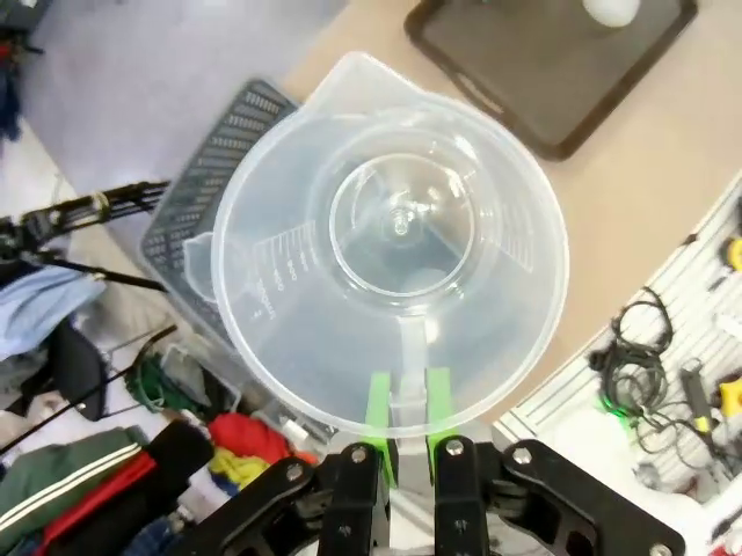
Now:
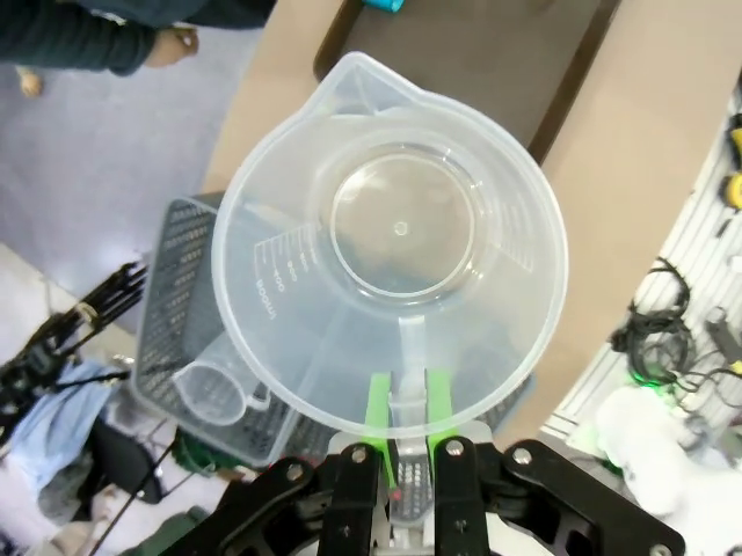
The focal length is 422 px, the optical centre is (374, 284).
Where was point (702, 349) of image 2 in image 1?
[672, 396]
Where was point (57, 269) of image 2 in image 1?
[74, 170]
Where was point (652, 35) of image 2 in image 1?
[691, 84]
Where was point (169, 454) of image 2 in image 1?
[122, 377]
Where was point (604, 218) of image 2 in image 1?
[614, 223]
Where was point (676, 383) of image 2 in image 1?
[642, 418]
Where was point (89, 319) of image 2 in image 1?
[100, 207]
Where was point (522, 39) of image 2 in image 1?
[581, 52]
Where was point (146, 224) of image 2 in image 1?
[176, 150]
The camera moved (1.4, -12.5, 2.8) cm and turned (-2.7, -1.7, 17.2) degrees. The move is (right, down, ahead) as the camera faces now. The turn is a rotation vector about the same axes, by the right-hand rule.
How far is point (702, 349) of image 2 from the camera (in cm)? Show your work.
Match in image 1: (672, 396)
Lens distortion: too large to triangulate
Estimated depth ≈ 65.3 cm
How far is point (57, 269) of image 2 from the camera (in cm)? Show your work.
Match in image 1: (74, 170)
Lens distortion: too large to triangulate
Estimated depth ≈ 171.7 cm
